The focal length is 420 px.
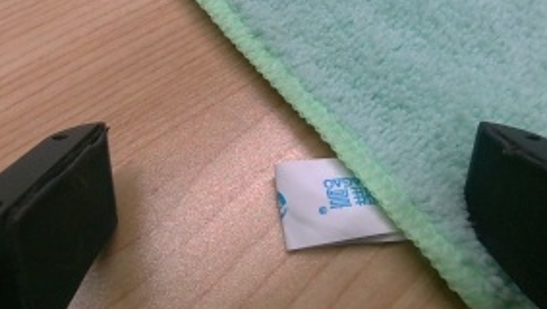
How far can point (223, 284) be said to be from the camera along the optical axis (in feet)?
0.307

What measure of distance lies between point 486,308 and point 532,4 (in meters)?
0.089

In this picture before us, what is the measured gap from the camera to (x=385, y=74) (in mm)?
107

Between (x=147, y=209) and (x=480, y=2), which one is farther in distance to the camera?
(x=480, y=2)

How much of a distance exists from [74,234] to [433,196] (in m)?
0.074

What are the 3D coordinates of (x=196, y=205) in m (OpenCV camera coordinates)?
(-0.019, 0.012, 0.100)

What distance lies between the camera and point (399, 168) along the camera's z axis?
0.097 meters

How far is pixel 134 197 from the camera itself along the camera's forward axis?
3.94 inches

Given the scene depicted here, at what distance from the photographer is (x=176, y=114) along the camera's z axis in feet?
0.358

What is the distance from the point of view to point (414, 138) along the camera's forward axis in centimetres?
10.0

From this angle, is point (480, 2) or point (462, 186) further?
point (480, 2)

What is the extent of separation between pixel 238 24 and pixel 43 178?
0.073m

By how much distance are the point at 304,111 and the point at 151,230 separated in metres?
0.047

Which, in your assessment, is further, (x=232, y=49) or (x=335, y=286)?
(x=232, y=49)

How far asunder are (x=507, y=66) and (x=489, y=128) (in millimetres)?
34

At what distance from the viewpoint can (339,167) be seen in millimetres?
98

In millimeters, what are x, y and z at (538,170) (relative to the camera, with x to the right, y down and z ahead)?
(46, 3, 73)

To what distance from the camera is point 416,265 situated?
0.313 ft

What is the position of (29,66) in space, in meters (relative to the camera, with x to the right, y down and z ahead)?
(-0.067, -0.024, 0.113)

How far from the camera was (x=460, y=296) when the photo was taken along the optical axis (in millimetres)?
90

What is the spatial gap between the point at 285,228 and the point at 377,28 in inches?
2.33
